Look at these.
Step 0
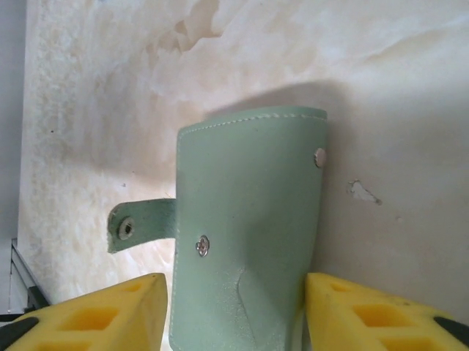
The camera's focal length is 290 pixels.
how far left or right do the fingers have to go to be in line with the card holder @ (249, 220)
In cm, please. right: 0.5 cm
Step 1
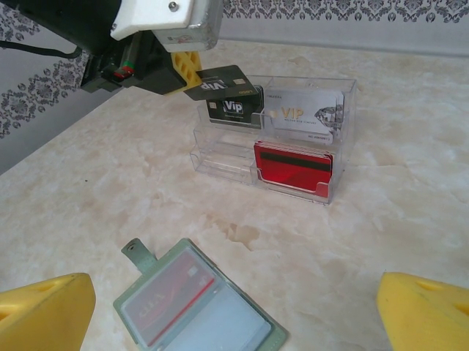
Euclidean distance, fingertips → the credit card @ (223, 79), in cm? 26.1 cm
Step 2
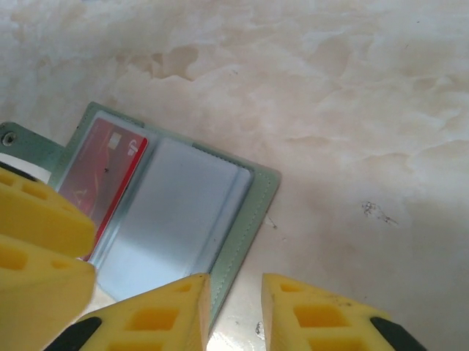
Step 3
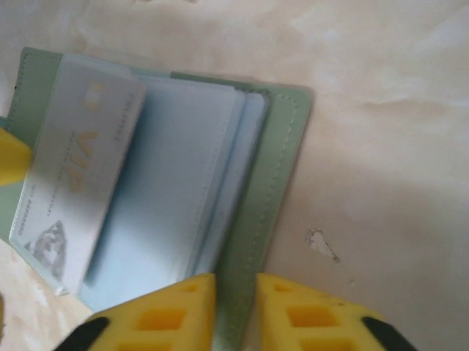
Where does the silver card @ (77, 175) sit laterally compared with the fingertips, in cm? left: 6.5 cm
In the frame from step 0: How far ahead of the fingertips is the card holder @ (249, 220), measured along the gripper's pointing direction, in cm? 1.4 cm
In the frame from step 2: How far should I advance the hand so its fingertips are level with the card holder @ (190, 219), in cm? 6.4 cm
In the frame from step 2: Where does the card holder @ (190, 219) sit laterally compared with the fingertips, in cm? left: 2.4 cm
